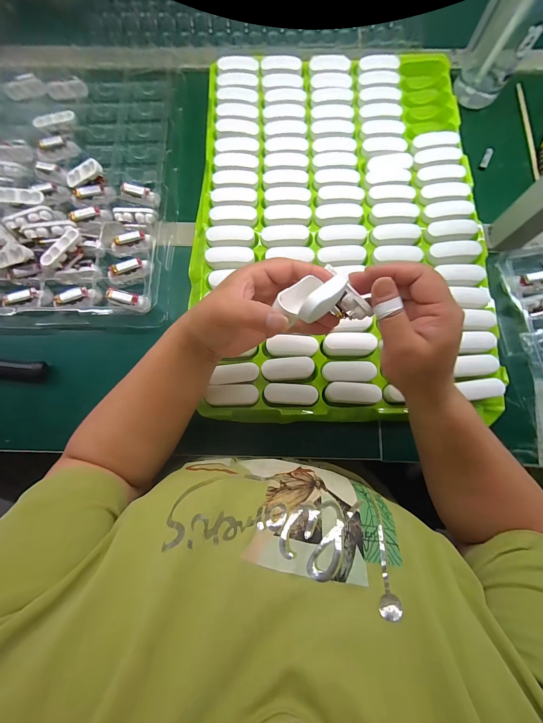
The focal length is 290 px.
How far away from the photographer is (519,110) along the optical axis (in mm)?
471

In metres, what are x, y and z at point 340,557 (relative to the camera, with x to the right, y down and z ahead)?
(0.052, 0.148, 0.218)

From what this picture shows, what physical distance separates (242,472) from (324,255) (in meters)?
0.290

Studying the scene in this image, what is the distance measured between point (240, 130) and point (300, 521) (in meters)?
0.524

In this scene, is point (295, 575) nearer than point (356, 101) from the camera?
Yes

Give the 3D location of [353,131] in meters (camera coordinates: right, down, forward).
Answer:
(0.124, -0.349, 0.440)

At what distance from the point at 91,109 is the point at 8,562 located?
629 millimetres

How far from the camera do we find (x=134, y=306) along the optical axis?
1.298 ft

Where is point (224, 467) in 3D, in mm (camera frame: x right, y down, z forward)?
(-45, 103, 280)

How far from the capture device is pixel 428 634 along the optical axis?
171 mm

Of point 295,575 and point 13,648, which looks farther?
point 295,575

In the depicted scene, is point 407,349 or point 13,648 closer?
point 13,648

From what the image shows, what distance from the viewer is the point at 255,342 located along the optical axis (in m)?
0.302

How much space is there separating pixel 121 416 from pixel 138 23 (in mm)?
656

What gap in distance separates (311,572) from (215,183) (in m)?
0.471

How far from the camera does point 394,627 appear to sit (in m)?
0.180

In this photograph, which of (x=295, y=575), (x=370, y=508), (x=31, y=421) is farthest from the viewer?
(x=31, y=421)

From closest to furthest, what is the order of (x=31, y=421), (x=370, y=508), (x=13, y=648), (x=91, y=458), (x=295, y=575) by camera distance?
(x=13, y=648) < (x=295, y=575) < (x=370, y=508) < (x=91, y=458) < (x=31, y=421)

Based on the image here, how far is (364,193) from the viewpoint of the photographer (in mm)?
409

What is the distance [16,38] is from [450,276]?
2.760ft

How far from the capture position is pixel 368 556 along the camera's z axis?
221 mm

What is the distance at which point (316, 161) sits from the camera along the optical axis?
0.426 m

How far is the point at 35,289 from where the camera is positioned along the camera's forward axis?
15.53 inches
